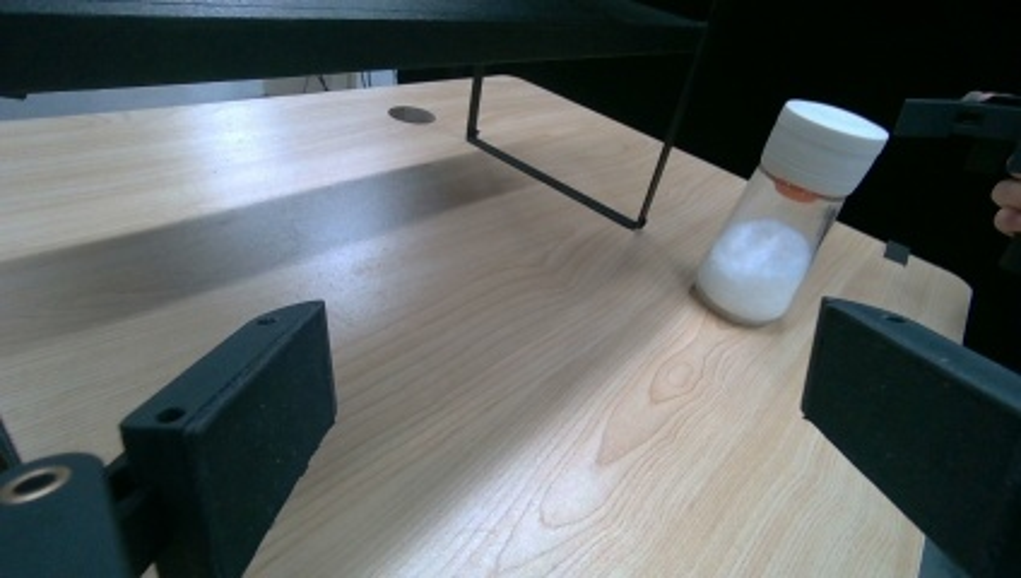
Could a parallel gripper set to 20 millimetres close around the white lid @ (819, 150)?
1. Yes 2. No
2
